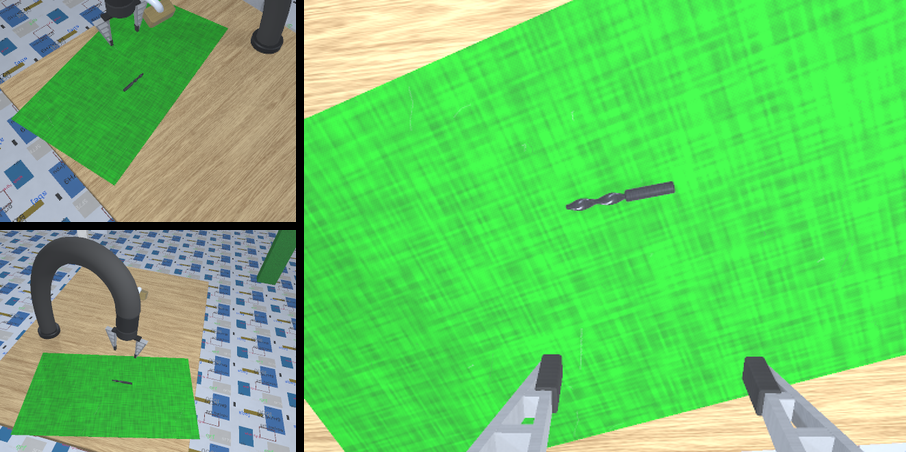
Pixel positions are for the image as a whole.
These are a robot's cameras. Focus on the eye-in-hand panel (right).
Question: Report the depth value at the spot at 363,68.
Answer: around 31.2 centimetres

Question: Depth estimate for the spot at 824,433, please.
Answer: around 13.1 centimetres

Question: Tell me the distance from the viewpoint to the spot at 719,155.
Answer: around 32.0 centimetres

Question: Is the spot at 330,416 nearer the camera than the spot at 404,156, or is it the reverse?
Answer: the spot at 404,156

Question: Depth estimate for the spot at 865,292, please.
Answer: around 35.3 centimetres

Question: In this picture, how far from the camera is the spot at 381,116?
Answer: around 32.3 centimetres

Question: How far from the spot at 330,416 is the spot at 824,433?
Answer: around 44.0 centimetres

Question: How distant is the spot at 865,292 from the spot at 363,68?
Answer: around 38.4 centimetres

